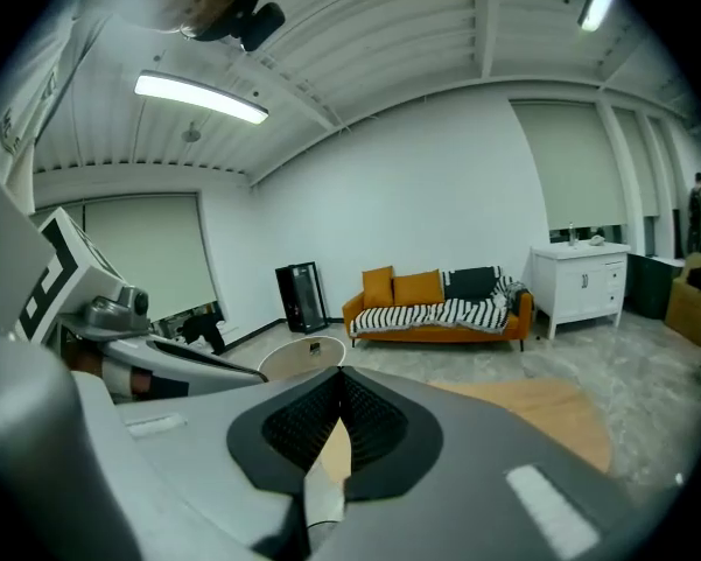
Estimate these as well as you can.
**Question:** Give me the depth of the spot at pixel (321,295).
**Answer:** About 8.8 feet

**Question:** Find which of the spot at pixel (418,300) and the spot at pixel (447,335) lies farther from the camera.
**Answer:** The spot at pixel (418,300)

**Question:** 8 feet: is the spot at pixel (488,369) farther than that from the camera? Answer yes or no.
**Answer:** No

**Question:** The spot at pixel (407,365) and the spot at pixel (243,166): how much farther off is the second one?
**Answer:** About 3.1 feet

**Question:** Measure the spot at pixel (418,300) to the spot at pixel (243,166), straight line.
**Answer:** About 11.1 feet

